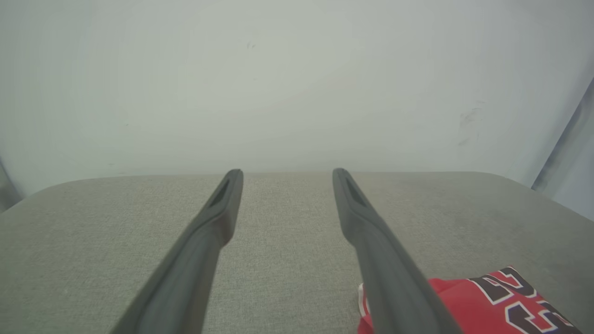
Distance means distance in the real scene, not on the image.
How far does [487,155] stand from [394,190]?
2.228 ft

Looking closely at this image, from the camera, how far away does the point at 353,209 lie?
0.269 ft

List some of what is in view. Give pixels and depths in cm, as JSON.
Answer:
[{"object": "garment", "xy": [492, 306], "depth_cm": 21.4}]

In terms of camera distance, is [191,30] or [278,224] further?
[191,30]

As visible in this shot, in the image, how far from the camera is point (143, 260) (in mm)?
258

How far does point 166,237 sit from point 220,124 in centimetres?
38.7

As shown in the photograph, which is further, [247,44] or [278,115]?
[278,115]

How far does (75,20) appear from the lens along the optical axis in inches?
18.39

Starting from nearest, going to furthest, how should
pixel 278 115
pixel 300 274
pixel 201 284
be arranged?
pixel 201 284 → pixel 300 274 → pixel 278 115

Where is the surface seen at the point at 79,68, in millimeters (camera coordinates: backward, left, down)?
(-508, 510, -215)

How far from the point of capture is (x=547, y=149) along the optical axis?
36.06 inches

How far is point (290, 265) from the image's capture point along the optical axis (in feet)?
0.881

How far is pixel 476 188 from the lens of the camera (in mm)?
503

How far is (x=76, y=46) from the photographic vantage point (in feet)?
1.602

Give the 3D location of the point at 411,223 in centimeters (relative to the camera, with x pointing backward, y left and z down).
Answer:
(-35.8, -18.1, 10.0)

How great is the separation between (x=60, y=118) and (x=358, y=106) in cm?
79.1

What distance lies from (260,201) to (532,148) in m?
1.152

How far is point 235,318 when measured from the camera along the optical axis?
21.0cm
